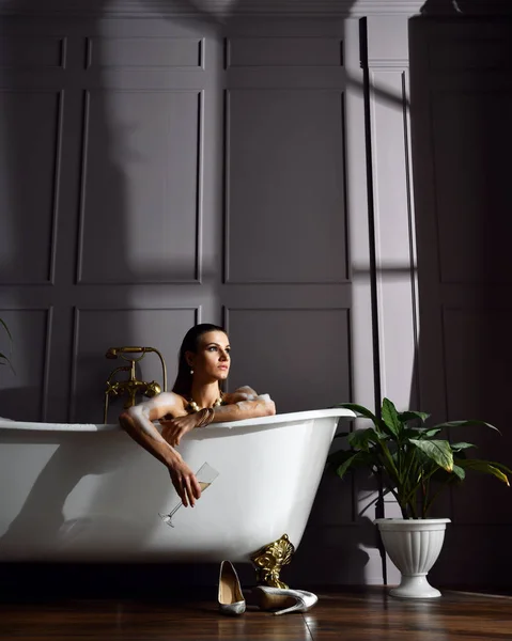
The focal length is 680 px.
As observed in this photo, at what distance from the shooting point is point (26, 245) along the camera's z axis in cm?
274

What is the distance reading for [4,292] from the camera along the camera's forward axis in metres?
2.69

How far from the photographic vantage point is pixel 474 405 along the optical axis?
2.61 metres

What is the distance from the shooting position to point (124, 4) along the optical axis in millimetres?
2955

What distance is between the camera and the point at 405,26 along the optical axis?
293 cm

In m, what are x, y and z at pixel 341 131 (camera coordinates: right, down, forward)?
(0.36, -0.80, 2.86)

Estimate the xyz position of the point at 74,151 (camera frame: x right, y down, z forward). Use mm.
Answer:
(-759, -708, 2838)

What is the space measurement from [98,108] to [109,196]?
0.40m

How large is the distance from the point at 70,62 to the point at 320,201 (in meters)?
1.23

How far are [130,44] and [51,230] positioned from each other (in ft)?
2.94

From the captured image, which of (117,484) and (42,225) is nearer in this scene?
(117,484)

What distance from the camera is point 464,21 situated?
9.62 ft

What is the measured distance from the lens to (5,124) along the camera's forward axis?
2.84 meters

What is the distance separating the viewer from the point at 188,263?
2.74 metres

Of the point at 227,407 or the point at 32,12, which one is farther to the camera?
the point at 32,12

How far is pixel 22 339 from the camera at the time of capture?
2648 millimetres

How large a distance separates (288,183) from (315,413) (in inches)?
47.7

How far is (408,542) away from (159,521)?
79 centimetres

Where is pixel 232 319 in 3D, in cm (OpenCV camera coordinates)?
(-9, 0, 268)

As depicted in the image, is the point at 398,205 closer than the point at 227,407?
No

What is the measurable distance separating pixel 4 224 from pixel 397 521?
1.89 m
